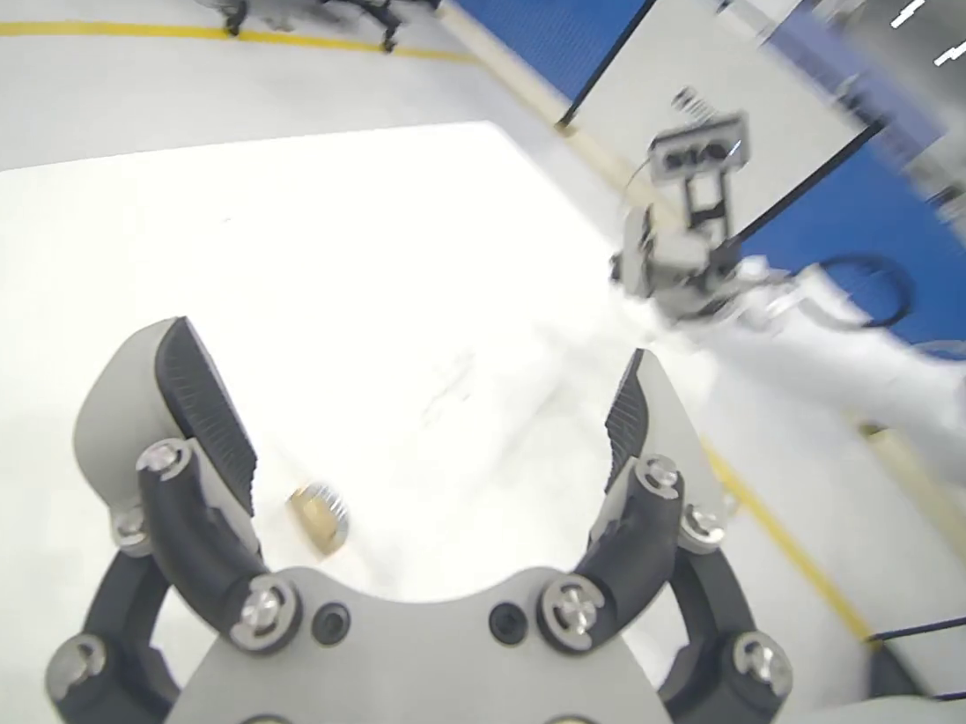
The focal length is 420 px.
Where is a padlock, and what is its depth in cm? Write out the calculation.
Position in the image: (317, 513)
Opposite edges: (306, 485), (340, 548)
Size in pixels = √((340 − 306)² + (548 − 485)²) = 72 px
Physical size ≈ 4.6 cm
Depth = focal length × physical size ÷ size in pixels = 420 × 4.6 ÷ 72 = 26.8 cm
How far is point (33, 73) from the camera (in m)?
1.214
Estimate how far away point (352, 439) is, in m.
0.327
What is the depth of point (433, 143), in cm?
61.1
